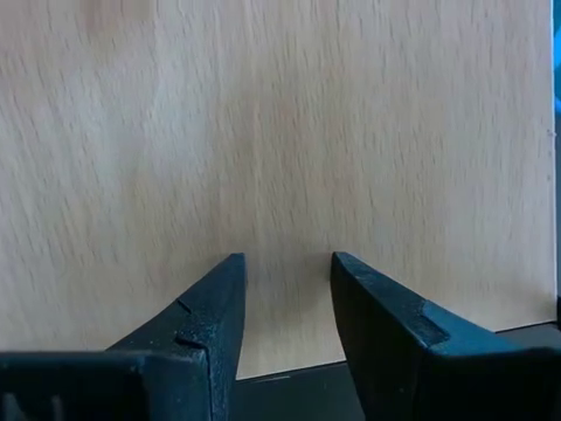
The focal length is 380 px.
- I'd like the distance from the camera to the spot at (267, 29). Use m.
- About 0.099 m.
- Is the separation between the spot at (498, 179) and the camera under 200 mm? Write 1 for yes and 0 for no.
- 1
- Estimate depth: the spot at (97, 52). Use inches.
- It's about 3.8 in away.
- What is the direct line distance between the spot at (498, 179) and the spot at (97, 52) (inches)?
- Around 4.6 in.
